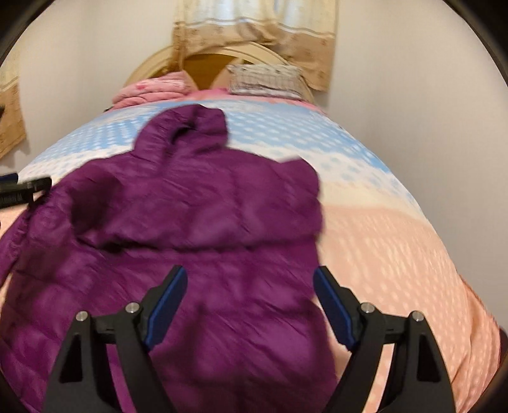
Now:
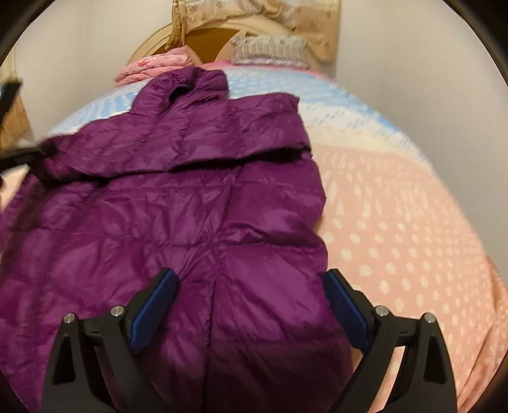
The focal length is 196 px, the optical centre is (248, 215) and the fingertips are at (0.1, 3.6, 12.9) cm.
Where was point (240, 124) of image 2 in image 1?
[249, 195]
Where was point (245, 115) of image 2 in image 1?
[251, 184]
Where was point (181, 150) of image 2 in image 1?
[187, 224]
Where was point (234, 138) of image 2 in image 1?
[241, 217]
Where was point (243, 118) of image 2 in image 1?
[251, 189]
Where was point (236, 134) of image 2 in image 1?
[243, 210]
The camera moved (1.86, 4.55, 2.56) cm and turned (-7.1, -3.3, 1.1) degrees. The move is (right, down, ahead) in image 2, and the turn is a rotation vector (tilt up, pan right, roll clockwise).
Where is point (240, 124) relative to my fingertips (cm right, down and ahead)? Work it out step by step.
In image 1: (249, 195)
Lens distortion: too large to triangulate
Estimated depth: about 19.1 cm
Right of the camera: about -0.9 cm
Down from the camera: about -9.7 cm
From the fingertips = (right, down, depth) - fingertips = (-0.9, -9.7, 19.1) - (0.1, 3.6, 12.9) = (-1.0, -13.3, 6.2) cm
Between the fingers? no
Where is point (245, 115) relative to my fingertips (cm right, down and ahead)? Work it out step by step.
In image 1: (251, 184)
Lens distortion: too large to triangulate
Estimated depth: about 20.0 cm
Right of the camera: about -0.3 cm
Down from the camera: about -11.4 cm
From the fingertips = (right, down, depth) - fingertips = (-0.3, -11.4, 20.0) - (0.1, 3.6, 12.9) = (-0.4, -15.0, 7.1) cm
Between the fingers? no
